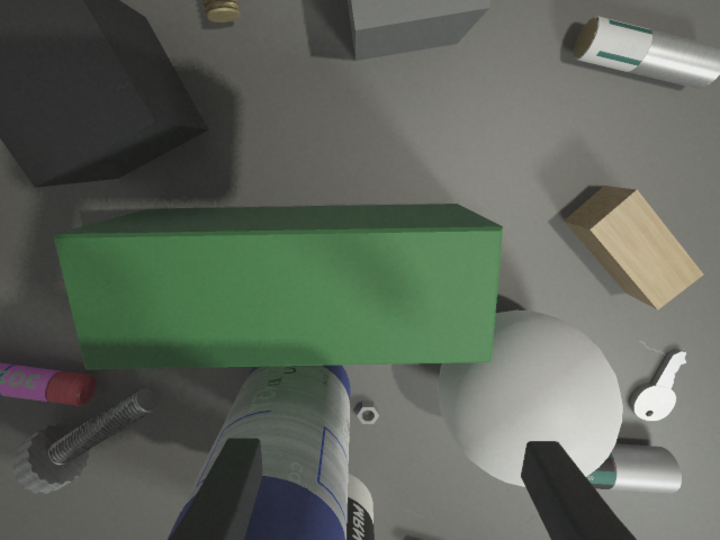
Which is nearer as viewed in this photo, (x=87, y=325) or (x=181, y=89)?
(x=87, y=325)

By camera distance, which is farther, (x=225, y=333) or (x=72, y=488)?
(x=72, y=488)

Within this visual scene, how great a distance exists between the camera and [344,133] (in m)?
0.162

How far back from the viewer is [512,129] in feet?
0.530

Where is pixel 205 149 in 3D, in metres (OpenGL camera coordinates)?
(-0.064, 0.050, -0.163)

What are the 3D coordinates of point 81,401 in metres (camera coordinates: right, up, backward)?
(-0.129, -0.061, -0.183)

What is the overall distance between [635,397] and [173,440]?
234 mm

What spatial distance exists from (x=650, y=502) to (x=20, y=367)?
13.03 inches

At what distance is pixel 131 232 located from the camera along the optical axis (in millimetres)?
117

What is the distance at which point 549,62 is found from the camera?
155 mm

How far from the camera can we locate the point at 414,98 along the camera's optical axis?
6.22 inches

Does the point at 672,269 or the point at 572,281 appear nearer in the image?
the point at 672,269

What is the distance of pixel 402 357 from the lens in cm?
12.7

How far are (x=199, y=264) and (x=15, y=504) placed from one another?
0.701 feet

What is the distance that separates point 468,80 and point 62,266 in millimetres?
156

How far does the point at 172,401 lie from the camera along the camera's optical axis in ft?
0.646

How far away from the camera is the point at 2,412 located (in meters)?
0.198
